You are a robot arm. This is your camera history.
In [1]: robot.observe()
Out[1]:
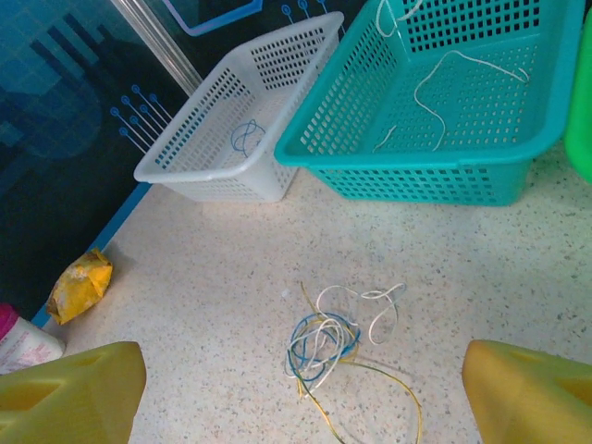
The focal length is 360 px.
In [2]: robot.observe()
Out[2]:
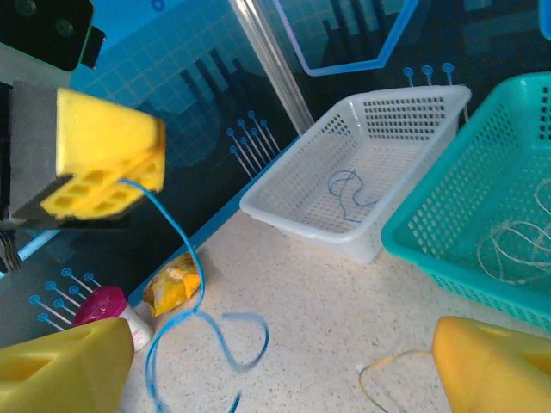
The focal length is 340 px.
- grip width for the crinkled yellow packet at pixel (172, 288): 10.9cm
